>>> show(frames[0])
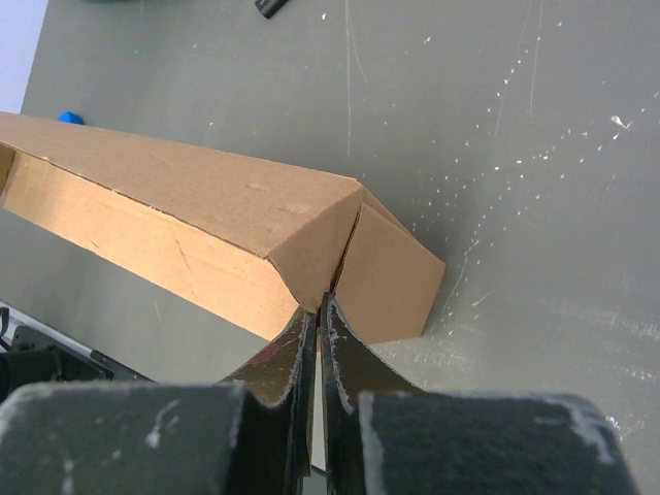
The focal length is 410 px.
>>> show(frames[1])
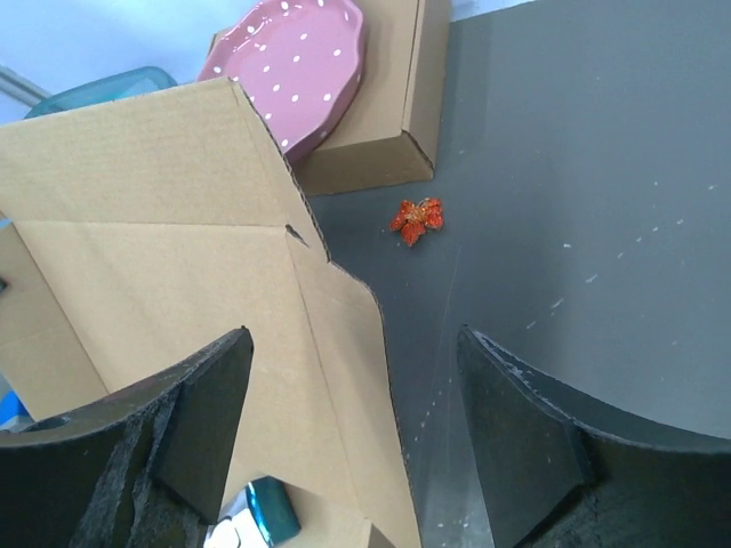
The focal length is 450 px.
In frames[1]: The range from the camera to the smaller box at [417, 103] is 34.5 cm.
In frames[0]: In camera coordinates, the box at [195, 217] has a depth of 15.1 cm.
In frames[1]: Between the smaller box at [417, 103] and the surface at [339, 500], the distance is 28.5 cm.
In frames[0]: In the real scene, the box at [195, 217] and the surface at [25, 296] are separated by 56.1 cm, point to point.
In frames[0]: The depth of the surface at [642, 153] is 26.4 cm.
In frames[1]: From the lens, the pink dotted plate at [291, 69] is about 40.0 cm away.
